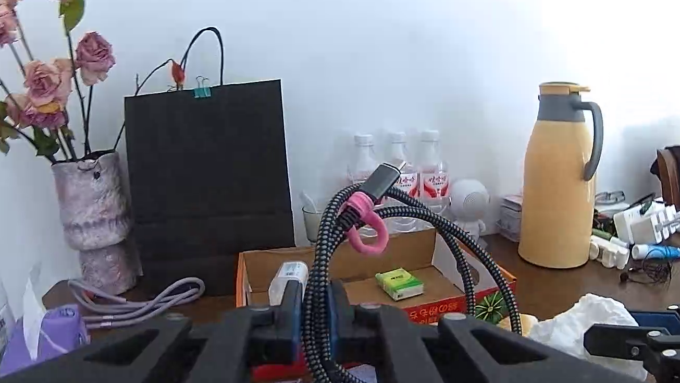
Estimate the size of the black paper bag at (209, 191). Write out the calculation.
Physical span ≈ 31.4 cm
Endpoints: (201, 97), (219, 294)
Span in the image = sqrt((219 - 201)^2 + (294 - 97)^2) = 198 px
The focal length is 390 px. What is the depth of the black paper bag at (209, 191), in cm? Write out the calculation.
Depth = focal length * physical span / span in the image = 390 * 31.4 / 198 = 61.8 cm
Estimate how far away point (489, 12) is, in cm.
68.9
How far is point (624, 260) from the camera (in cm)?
52.0
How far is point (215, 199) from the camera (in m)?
0.587
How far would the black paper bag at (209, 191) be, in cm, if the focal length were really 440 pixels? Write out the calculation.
Depth = focal length * physical span / span in the image = 440 * 31.4 / 198 = 69.8 cm
